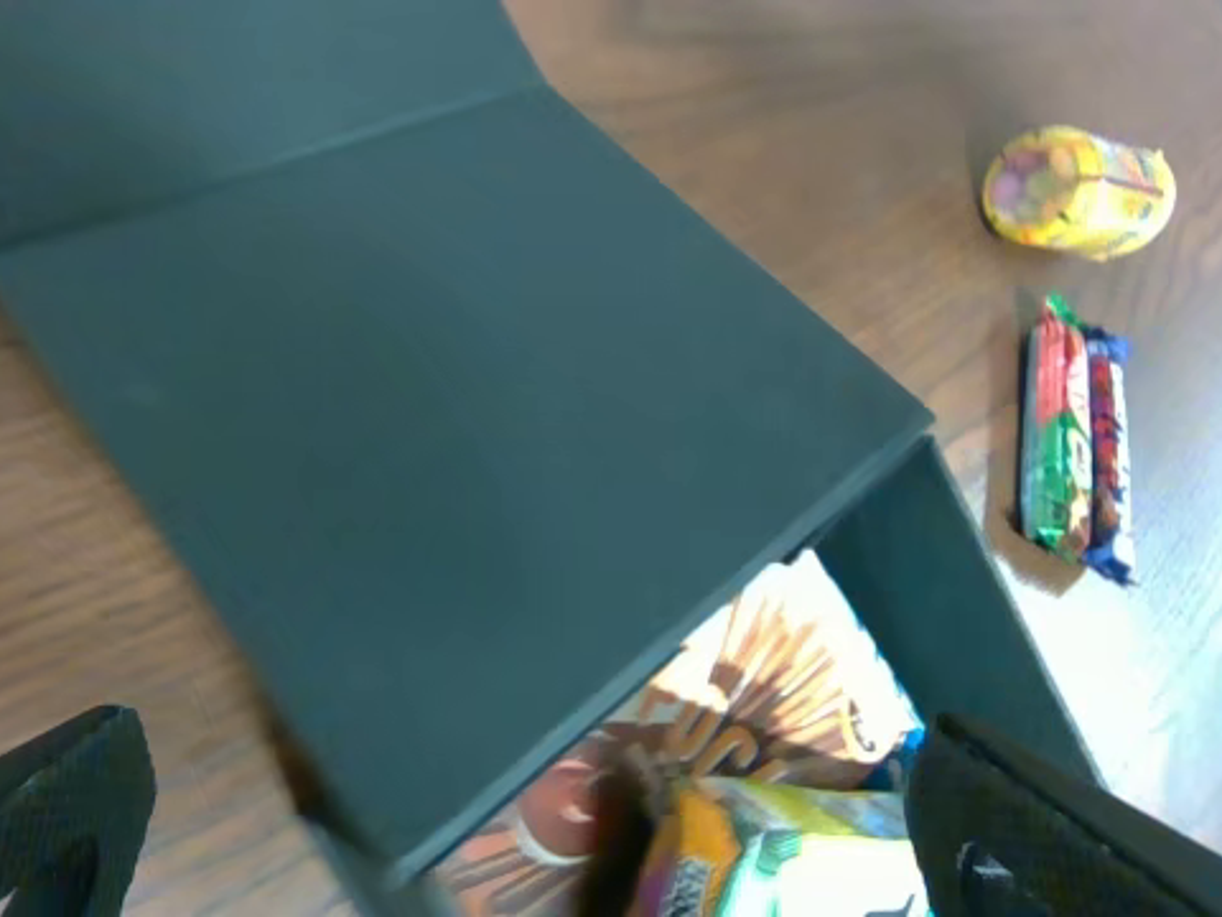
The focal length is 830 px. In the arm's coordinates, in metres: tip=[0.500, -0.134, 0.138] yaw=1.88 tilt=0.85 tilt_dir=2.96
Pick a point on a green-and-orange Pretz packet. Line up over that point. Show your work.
Green-and-orange Pretz packet: pixel (1057, 447)
Going straight down, the gripper lands at: (329, 723)
Error right in the image ~ 0.363 m
Error up in the image ~ 0.121 m
Image right, in the arm's axes = (cos(yaw), sin(yaw)) = (cos(1.88), sin(1.88)) = (-0.304, 0.953)
Image up, in the arm's axes = (-sin(yaw), cos(yaw)) = (-0.953, -0.304)
Move = error right * image right + error up * image up = 0.363 * (-0.304, 0.953) + 0.121 * (-0.953, -0.304) = (-0.226, 0.309) m
New position = tip + move = (0.500, -0.134) + (-0.226, 0.309) = (0.274, 0.175) m
Length of the move = sqrt((-0.226)**2 + 0.309**2) = 0.383 m
Lined up before moving (within 0.02 m)? 0.383 >= 0.02, so no
